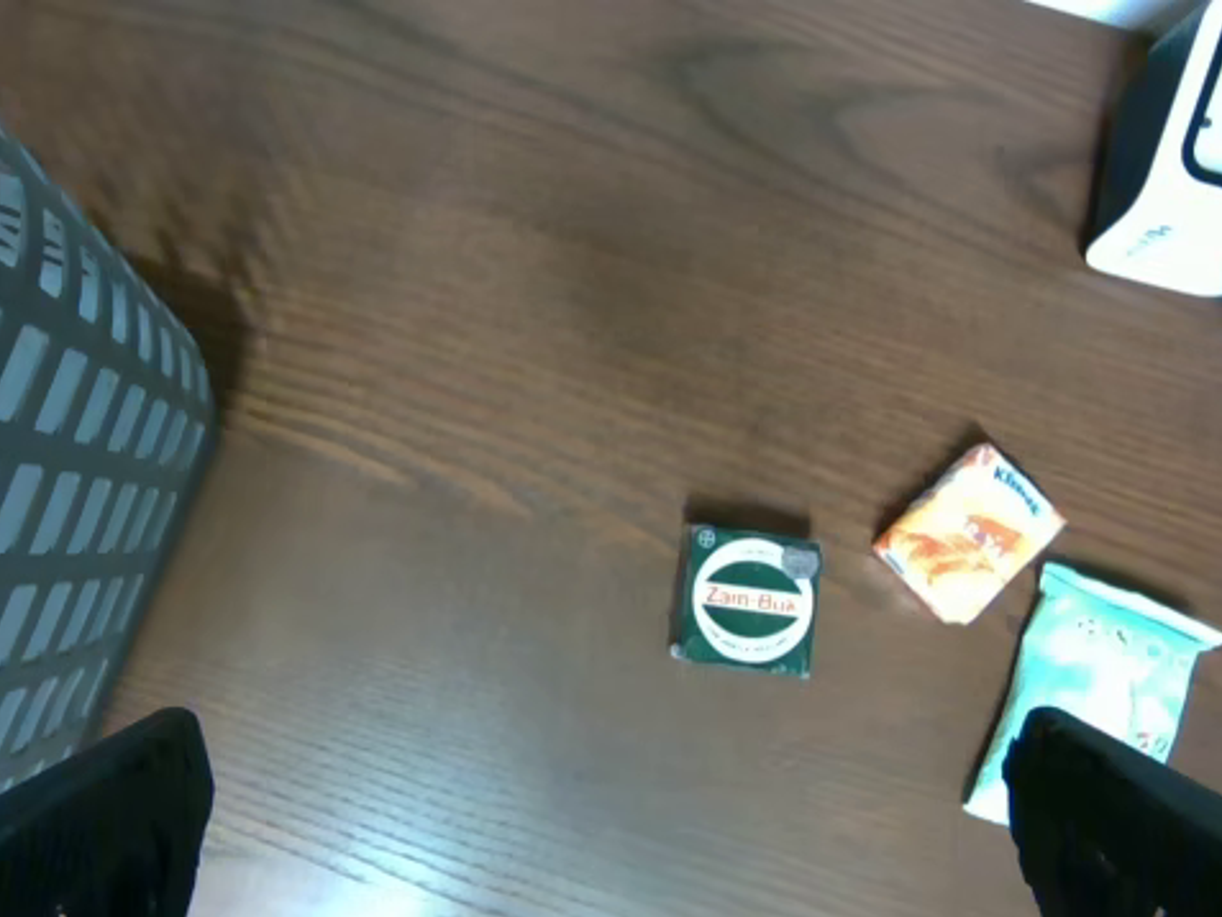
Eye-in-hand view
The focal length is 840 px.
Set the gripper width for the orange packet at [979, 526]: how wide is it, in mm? 76mm
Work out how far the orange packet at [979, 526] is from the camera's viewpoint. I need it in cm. 39.3cm
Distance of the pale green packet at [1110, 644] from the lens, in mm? 390mm
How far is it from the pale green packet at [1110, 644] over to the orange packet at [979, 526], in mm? 83mm
